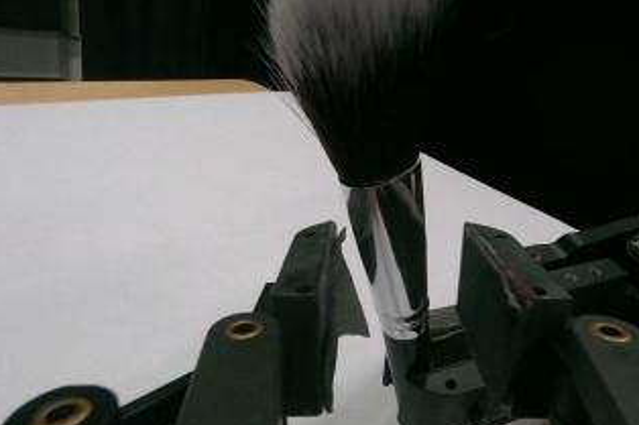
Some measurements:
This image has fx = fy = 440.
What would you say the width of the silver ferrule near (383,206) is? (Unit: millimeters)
13 millimeters.
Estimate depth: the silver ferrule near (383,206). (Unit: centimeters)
8.1 centimeters.
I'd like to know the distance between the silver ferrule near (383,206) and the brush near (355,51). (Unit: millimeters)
28 millimeters.
